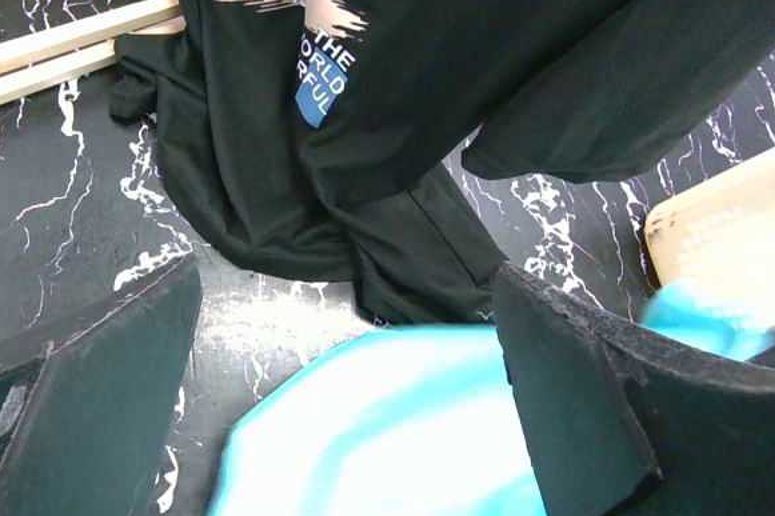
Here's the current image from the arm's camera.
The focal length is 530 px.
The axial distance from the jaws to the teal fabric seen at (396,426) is 0.017 m.
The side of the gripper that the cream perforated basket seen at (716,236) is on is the right.
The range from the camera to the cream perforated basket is 0.411 m.
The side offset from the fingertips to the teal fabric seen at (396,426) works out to 0.029 m right.
